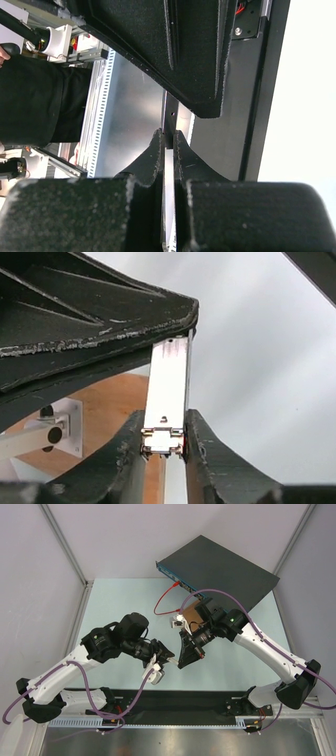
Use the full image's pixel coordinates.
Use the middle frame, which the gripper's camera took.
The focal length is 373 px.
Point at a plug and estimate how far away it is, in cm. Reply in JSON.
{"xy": [171, 374], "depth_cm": 13.5}
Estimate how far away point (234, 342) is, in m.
0.451
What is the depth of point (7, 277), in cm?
12.6
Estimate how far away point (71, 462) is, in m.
0.661
